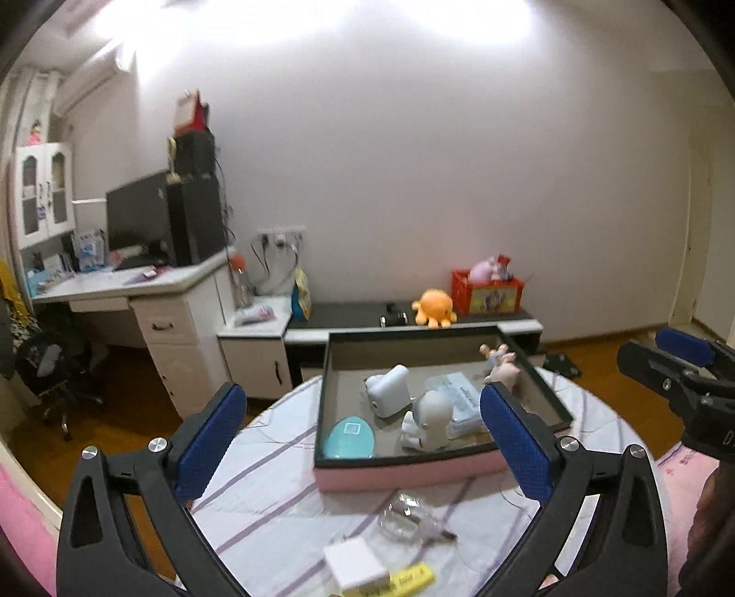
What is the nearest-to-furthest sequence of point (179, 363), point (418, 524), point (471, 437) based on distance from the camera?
point (418, 524) < point (471, 437) < point (179, 363)

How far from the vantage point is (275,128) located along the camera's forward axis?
43.42 inches

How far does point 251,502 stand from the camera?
0.211 m

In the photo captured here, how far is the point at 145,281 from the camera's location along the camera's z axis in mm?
862

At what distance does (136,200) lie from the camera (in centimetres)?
103.5

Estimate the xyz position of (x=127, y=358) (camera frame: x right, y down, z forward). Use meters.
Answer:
(-1.746, 0.420, 1.559)

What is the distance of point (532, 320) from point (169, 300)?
1530mm

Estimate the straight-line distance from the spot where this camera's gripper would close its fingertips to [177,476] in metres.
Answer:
0.092

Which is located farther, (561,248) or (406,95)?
(561,248)

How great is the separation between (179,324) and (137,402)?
85.8 centimetres

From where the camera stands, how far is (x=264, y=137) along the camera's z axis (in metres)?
1.119

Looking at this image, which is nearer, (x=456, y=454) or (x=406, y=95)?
(x=456, y=454)

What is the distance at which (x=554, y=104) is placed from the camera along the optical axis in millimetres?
1011

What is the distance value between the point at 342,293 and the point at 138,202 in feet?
3.931

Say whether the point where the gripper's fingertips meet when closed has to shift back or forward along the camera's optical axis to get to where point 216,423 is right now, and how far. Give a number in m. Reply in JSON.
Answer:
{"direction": "back", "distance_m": 0.050}

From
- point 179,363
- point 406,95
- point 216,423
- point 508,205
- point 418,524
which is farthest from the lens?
point 508,205

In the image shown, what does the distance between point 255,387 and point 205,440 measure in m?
1.248

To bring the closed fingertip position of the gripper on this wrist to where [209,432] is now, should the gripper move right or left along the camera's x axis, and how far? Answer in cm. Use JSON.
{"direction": "left", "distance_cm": 4.8}

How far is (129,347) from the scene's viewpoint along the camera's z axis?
1620 mm

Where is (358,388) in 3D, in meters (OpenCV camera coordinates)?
(-0.003, 0.121, 0.384)

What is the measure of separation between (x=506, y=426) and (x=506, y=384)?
0.300 meters

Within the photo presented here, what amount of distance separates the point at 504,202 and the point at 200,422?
4.986 ft

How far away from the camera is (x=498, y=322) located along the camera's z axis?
45.64 inches

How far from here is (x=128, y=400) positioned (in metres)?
1.177

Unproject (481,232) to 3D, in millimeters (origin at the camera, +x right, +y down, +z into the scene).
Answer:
(615, -355, 1312)

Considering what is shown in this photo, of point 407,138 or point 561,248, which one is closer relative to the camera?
point 407,138

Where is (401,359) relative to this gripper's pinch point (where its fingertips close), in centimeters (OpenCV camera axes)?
(6.3, 5.3, 29.5)
